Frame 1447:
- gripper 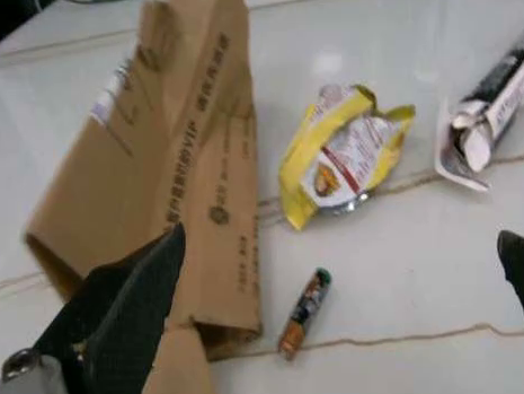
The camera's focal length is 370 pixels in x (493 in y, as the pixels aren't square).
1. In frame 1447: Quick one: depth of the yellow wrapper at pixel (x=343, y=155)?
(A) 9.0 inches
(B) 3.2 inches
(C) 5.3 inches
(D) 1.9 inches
(A) 9.0 inches
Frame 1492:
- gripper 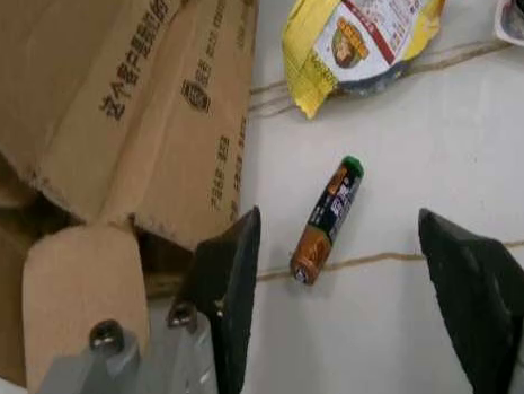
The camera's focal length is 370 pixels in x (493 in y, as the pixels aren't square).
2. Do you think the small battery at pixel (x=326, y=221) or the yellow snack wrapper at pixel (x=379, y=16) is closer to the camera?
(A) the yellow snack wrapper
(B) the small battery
(B) the small battery
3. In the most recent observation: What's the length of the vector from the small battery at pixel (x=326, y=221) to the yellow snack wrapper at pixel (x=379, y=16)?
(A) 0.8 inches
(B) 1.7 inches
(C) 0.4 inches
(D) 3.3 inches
(D) 3.3 inches
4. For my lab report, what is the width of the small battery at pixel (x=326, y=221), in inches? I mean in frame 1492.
0.4 inches
